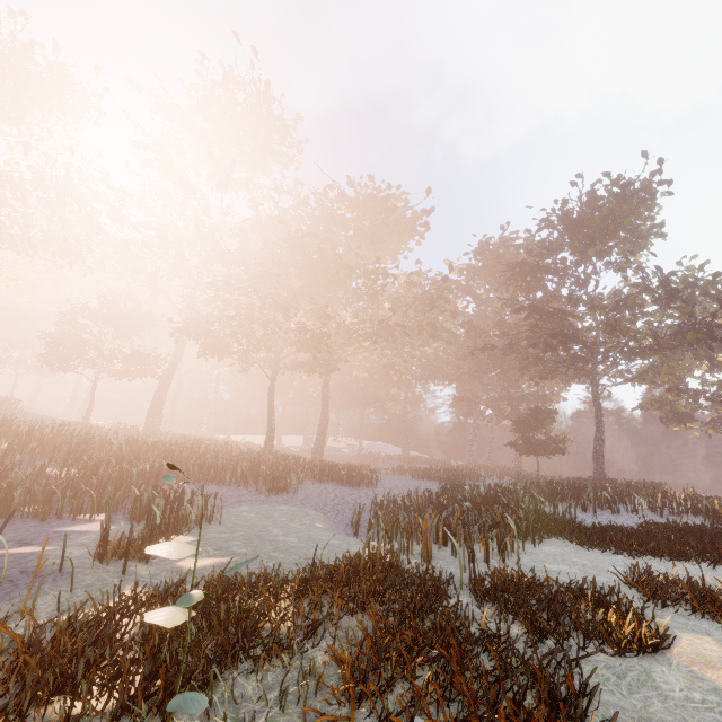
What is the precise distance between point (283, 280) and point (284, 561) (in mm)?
30597

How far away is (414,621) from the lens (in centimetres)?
497

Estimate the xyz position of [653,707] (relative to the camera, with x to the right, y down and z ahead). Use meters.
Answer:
(3.05, 3.61, 3.76)

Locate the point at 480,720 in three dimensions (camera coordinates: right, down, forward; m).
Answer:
(1.09, 3.28, 3.29)

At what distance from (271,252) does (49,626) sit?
103 ft

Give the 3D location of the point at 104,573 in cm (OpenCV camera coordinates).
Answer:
(-487, 404, 685)

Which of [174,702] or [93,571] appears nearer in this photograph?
[174,702]

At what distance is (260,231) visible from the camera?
3212cm

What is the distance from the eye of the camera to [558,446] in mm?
35906

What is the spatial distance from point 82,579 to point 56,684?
12.0 feet

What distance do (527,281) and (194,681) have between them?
41163mm

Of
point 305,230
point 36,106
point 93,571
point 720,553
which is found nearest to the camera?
point 93,571

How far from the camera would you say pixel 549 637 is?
494 centimetres

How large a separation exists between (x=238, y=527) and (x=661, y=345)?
1271 inches

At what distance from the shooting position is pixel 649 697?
12.8 feet

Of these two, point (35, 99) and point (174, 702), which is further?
point (35, 99)

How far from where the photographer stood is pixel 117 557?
780 cm

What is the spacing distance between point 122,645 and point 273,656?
6.10 feet

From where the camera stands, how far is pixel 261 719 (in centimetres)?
345

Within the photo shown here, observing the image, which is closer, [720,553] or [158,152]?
[720,553]

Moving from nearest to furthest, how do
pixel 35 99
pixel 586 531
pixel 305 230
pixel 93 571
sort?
1. pixel 93 571
2. pixel 586 531
3. pixel 35 99
4. pixel 305 230

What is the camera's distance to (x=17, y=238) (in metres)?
26.3

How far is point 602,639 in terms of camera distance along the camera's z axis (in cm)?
482
